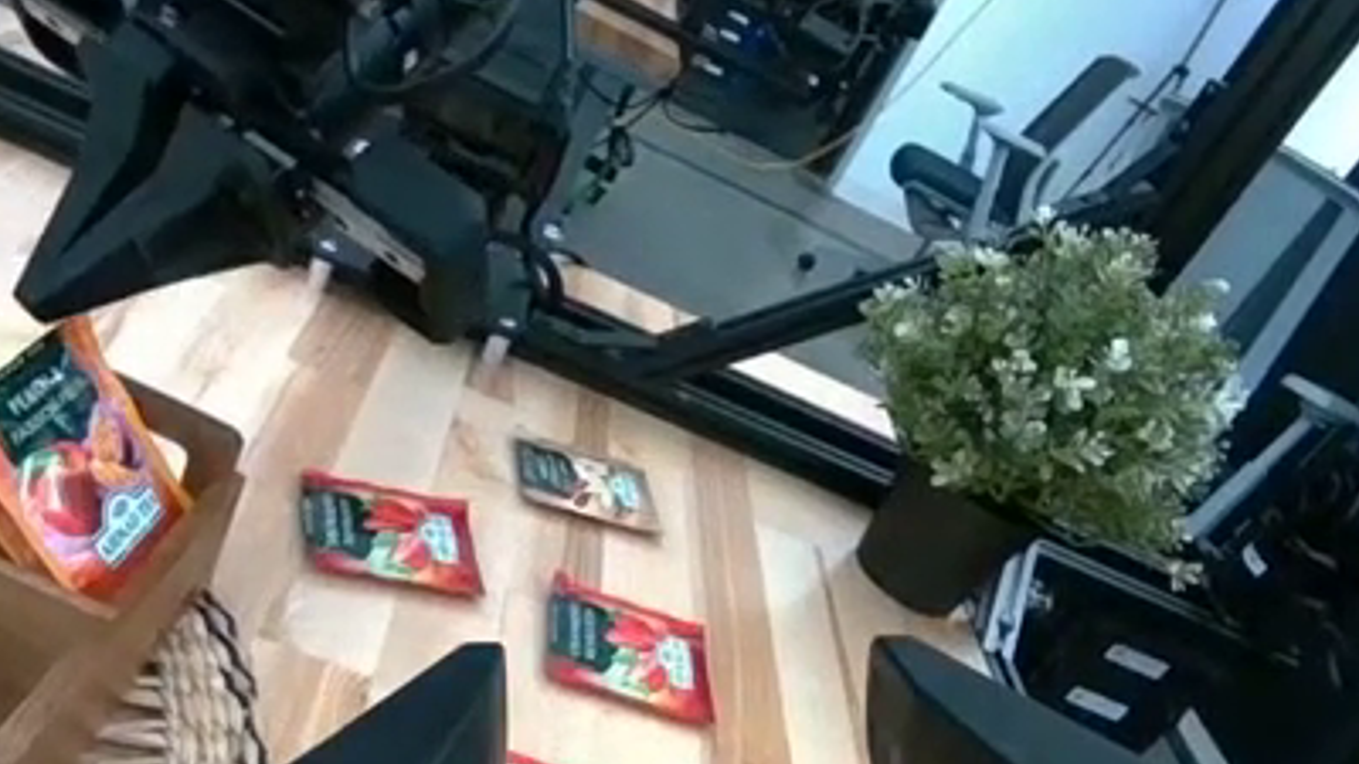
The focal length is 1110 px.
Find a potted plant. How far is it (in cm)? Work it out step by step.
Location: (1058, 371)
Edges: (890, 415), (1223, 421)
Size in the image = √((1223 − 890)² + (421 − 415)²) = 333 px
Physical size ≈ 15.5 cm
Depth = focal length × physical size / size in the image = 1110 × 15.5 / 333 = 51.7 cm
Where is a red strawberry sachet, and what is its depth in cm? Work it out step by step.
Location: (378, 531)
Edges: (300, 517), (473, 549)
Size in the image = √((473 − 300)² + (549 − 517)²) = 176 px
Physical size ≈ 7.5 cm
Depth = focal length × physical size / size in the image = 1110 × 7.5 / 176 = 47.3 cm
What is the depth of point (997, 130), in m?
4.005
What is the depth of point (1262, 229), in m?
2.184
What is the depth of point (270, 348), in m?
0.546
